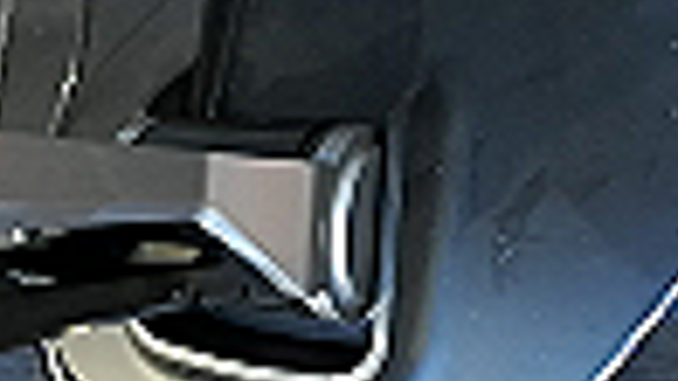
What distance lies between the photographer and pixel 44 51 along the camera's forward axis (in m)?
0.59

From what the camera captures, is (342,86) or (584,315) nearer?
(584,315)

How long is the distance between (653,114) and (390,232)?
0.612 ft

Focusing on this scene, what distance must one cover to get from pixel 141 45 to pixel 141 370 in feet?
0.89

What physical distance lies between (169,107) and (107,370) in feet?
0.72

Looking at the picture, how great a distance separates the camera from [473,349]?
384 mm

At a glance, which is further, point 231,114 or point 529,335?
point 231,114

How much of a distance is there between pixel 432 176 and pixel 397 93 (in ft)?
0.28

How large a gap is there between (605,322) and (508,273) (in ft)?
0.22

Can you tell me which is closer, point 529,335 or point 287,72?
point 529,335

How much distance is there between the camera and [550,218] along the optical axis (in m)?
0.38

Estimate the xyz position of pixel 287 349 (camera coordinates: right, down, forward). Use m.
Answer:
(-0.037, 0.117, 0.444)

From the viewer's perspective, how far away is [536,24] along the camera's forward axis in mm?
403

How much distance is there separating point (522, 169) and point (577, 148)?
0.04 m

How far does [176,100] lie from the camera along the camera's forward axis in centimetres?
51.6

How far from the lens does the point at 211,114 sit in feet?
1.70

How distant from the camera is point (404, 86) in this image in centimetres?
46.5

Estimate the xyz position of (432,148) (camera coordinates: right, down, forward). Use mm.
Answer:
(65, -29, 416)

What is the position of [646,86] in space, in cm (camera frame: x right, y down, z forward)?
(19.6, -6.6, 36.8)

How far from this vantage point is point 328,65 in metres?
0.50

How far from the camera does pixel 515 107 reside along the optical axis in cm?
39.9
